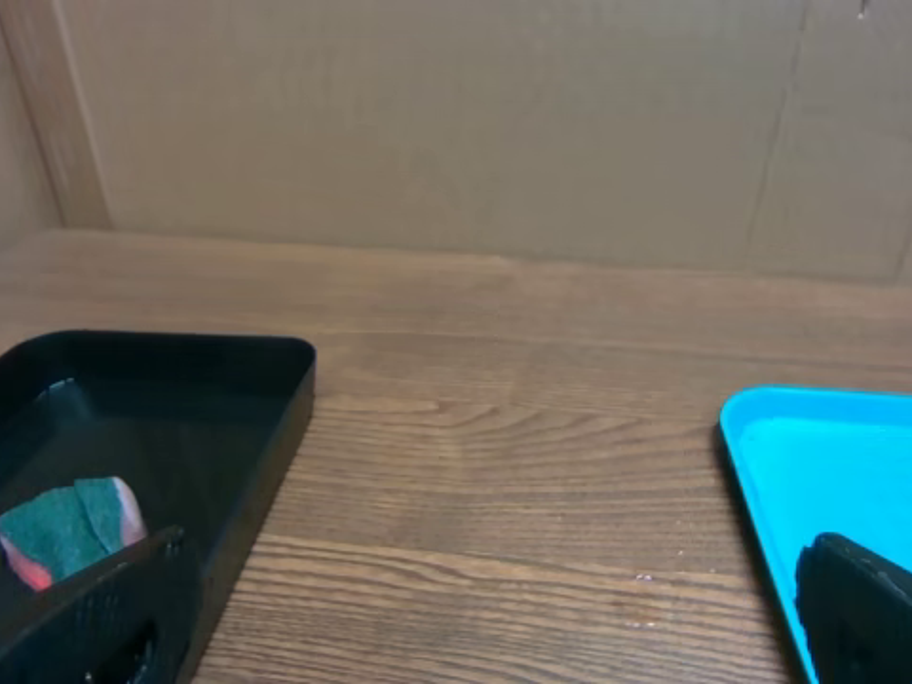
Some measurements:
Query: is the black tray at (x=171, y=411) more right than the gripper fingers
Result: No
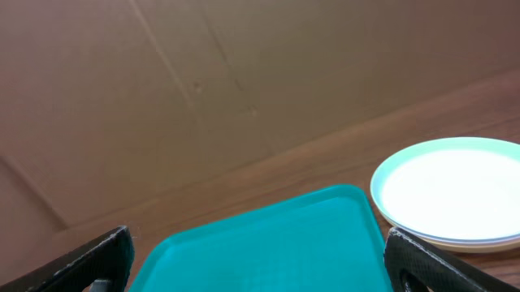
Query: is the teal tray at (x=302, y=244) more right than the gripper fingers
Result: Yes
